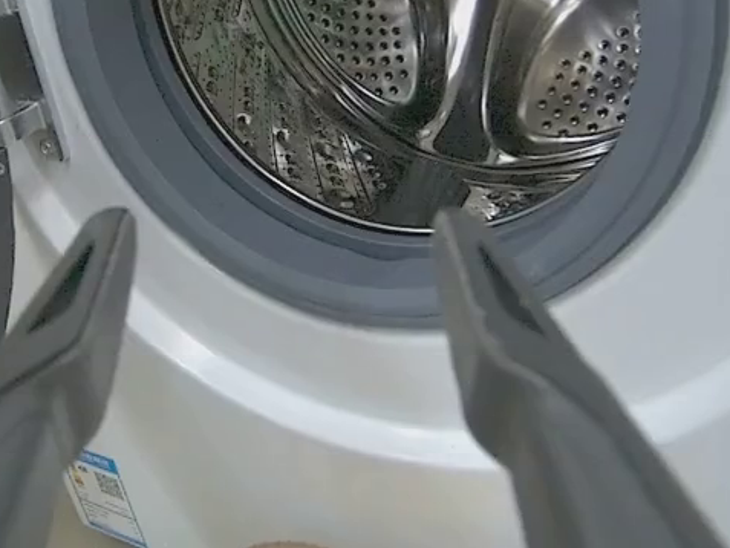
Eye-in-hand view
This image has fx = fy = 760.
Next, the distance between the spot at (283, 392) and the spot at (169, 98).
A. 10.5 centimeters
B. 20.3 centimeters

B

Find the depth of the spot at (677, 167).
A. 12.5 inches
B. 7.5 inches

A

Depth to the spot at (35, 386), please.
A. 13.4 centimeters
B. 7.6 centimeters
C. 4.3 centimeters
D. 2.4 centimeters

B

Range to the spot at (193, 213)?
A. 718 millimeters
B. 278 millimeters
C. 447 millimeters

C

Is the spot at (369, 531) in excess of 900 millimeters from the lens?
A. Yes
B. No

B

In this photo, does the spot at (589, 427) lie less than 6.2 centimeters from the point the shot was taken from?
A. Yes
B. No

B

